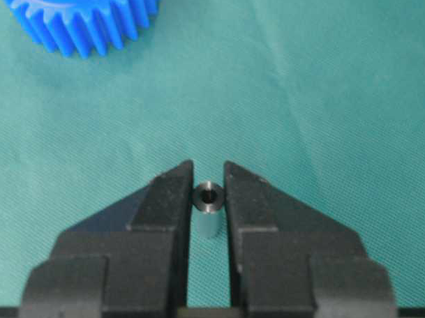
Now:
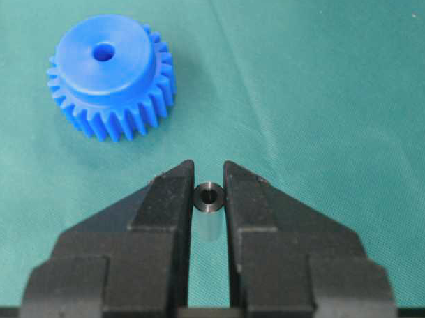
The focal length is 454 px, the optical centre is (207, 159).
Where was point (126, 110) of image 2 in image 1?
[94, 10]
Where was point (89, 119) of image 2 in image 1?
[47, 21]
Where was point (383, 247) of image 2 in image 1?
[422, 184]
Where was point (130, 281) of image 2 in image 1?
on the gripper
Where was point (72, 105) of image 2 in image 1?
[26, 5]
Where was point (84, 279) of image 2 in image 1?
on the gripper
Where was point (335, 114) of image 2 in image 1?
[360, 21]
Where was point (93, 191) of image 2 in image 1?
[57, 117]
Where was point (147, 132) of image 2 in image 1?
[124, 46]
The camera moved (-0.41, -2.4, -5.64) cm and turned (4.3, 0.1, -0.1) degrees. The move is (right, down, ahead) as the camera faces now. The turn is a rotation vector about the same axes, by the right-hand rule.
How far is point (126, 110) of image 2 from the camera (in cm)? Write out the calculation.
Same point in image 1: (94, 10)
Lens distortion: small
With the camera's turn undone = (94, 10) rotated by (-4.3, -0.1, 0.1) degrees = (96, 47)
Disparity in y = 47 - 110 = -63 px
Pixels from centre = 47 - 159 = -112 px
Depth = (focal length * move down - pixels from centre * move ahead) / disparity = (454 * (-2.4) - (-112) * (-5.64)) / (-63) = (-1089.6 - 631.68) / (-63) = -1721.28 / (-63) = 27.3 cm
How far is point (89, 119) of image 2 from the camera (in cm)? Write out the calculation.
Same point in image 1: (47, 21)
Lens distortion: small
With the camera's turn undone = (47, 21) rotated by (-4.3, -0.1, 0.1) degrees = (49, 57)
Disparity in y = 57 - 119 = -62 px
Pixels from centre = 57 - 159 = -102 px
Depth = (focal length * move down - pixels from centre * move ahead) / disparity = (454 * (-2.4) - (-102) * (-5.64)) / (-62) = (-1089.6 - 575.28) / (-62) = -1664.88 / (-62) = 26.9 cm
